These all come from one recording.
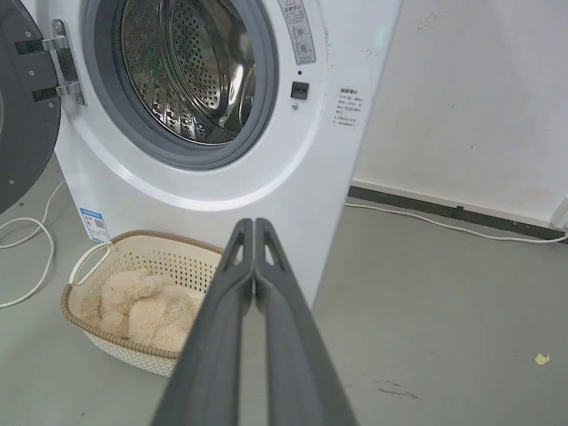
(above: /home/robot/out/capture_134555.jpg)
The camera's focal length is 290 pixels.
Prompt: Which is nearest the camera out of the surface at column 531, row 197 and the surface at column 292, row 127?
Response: The surface at column 292, row 127

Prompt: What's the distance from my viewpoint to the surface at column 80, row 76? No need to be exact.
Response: 47 cm

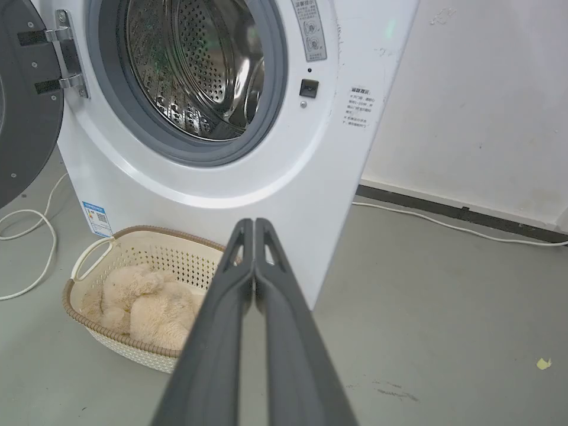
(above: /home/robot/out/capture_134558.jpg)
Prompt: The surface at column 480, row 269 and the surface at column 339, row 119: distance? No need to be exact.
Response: 73 cm

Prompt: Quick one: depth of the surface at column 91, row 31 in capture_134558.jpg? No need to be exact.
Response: 41 cm

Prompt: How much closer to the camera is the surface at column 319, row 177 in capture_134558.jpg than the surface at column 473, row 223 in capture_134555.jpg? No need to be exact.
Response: 57 cm

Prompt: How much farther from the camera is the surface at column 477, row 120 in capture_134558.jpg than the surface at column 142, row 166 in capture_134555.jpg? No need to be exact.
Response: 29 cm

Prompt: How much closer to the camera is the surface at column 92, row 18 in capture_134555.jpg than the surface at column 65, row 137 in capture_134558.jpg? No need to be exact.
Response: 14 cm

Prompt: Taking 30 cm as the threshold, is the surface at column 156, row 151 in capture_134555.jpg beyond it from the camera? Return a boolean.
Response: True

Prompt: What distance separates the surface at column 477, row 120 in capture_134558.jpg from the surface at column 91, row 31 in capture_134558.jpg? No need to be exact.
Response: 93 cm

